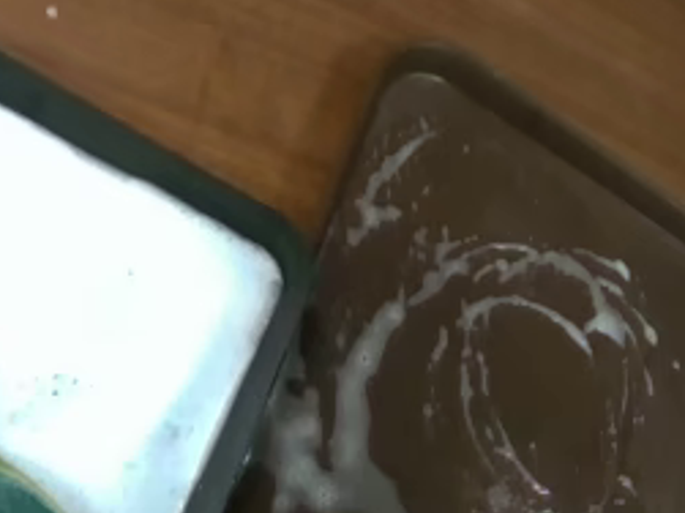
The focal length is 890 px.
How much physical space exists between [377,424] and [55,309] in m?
0.157

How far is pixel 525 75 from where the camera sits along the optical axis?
0.539 metres

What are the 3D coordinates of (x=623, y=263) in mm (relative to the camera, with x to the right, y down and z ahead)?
(168, 5, 527)

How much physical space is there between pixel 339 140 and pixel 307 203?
4.2 cm

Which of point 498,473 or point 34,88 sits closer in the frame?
point 34,88

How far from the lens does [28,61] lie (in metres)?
0.401

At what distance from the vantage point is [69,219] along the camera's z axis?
373 millimetres

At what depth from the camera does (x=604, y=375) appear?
1.619ft

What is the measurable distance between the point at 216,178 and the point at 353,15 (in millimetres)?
151

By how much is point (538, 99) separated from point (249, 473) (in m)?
0.290

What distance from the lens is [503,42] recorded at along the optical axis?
53.9 centimetres

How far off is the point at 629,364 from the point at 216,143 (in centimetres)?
26.4

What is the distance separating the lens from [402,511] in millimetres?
412

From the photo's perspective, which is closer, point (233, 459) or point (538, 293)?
point (233, 459)

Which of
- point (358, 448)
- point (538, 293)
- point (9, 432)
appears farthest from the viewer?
point (538, 293)

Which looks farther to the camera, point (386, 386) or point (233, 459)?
point (386, 386)

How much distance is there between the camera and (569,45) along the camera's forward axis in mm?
563

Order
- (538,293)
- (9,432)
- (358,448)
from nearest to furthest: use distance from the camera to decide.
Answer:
1. (9,432)
2. (358,448)
3. (538,293)

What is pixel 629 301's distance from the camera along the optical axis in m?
0.519

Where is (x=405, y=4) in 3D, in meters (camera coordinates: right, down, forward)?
(0.036, -0.140, 0.512)

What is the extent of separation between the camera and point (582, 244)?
0.516 m

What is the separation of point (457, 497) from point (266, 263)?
0.489ft

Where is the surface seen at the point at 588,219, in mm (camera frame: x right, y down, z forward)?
(145, -21, 523)
